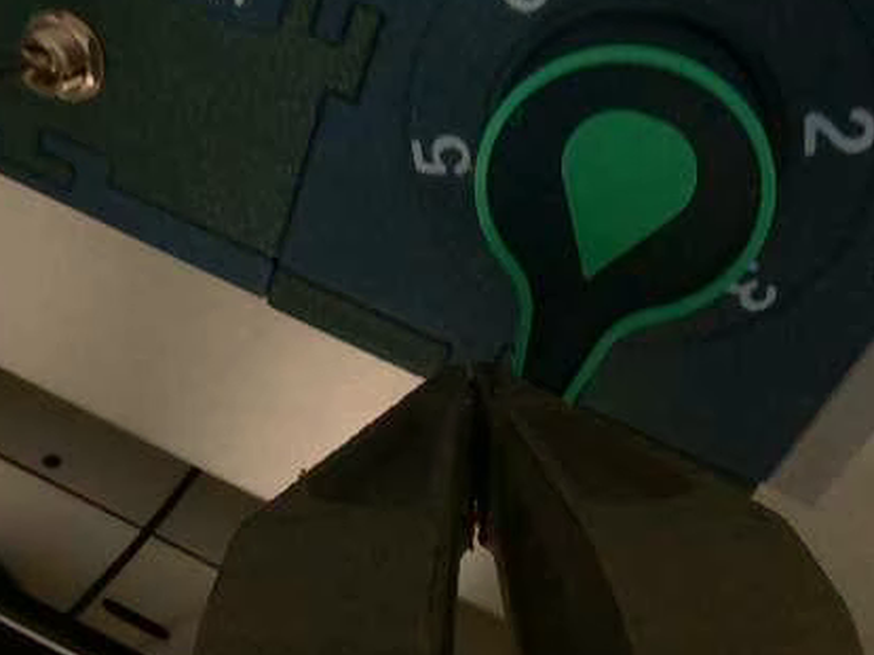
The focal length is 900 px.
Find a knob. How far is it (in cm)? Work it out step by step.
Position in the image: (625, 191)
Opposite edges: (489, 244), (773, 171)
Size in pixels = sqrt((773 - 489)^2 + (244 - 171)^2) = 293 px
Physical size: about 4.0 cm
Distance from the camera = focal length * physical size / size in pixels = 900 * 4.0 / 293 = 12.3 cm
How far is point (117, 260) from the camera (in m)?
0.30
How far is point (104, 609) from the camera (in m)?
0.52
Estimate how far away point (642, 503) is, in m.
0.08
